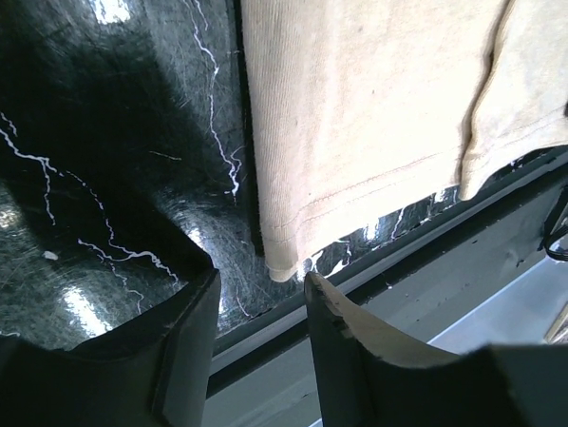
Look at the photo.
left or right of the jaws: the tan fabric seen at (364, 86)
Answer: right
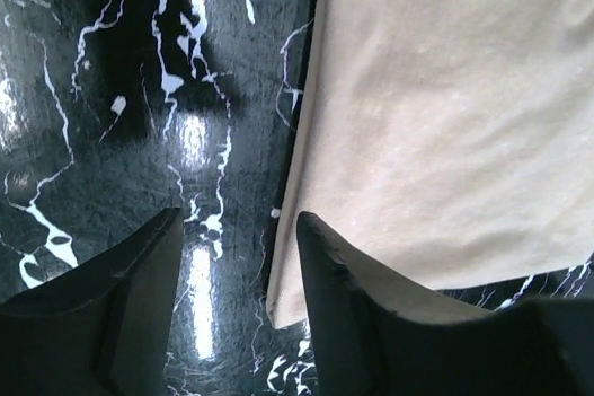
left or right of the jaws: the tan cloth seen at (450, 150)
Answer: right
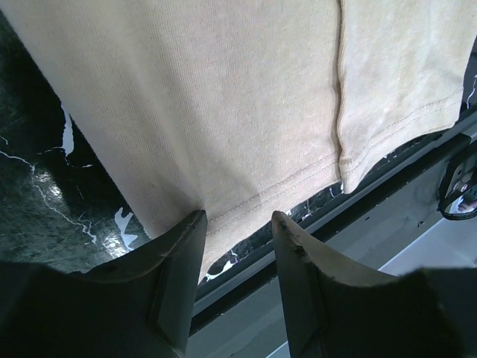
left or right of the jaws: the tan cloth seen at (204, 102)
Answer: left
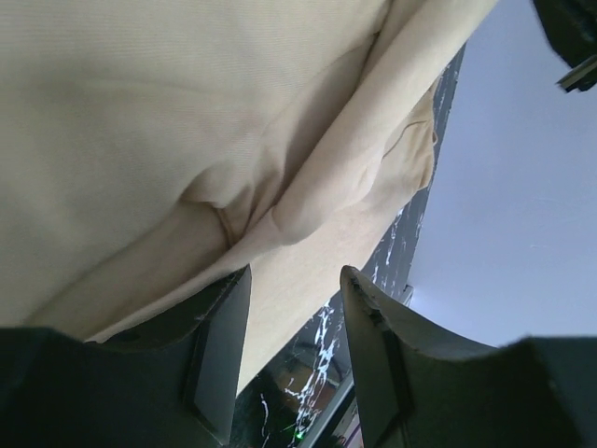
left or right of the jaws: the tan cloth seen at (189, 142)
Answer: left
